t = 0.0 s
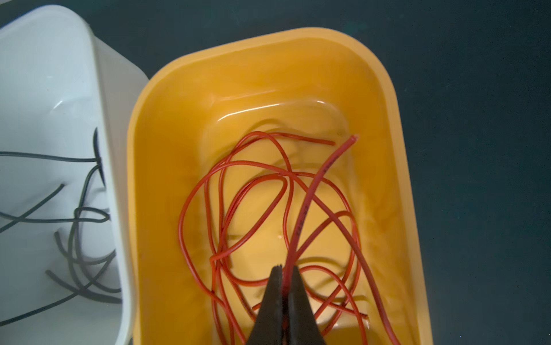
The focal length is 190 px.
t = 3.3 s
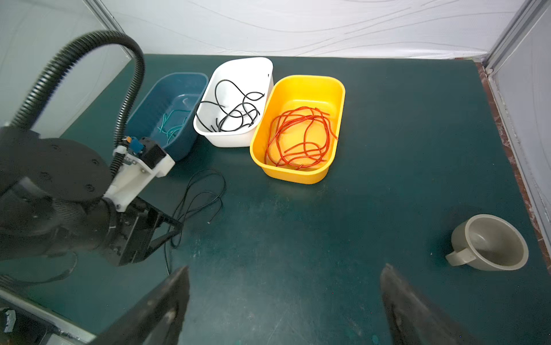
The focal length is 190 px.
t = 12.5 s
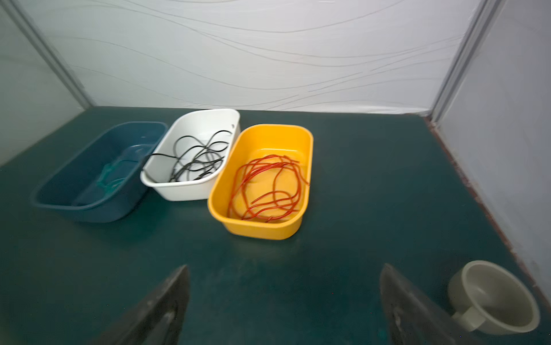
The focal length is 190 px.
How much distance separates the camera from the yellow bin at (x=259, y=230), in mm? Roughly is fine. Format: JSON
{"estimate_mm": 291}
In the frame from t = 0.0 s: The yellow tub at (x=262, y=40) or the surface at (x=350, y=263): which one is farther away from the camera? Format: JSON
{"estimate": "surface at (x=350, y=263)"}
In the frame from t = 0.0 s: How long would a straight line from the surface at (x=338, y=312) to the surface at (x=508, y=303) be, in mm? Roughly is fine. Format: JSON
{"estimate_mm": 122}
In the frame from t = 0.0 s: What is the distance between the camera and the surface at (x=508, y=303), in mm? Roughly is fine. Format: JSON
{"estimate_mm": 139}
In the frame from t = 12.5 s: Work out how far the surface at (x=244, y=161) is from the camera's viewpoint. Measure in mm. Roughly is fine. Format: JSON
{"estimate_mm": 441}
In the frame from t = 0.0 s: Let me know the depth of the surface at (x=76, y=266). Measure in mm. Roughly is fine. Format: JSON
{"estimate_mm": 193}
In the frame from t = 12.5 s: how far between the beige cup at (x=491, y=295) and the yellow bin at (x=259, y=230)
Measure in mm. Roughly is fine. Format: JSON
{"estimate_mm": 308}
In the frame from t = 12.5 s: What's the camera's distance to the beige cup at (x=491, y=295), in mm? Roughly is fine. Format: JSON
{"estimate_mm": 241}
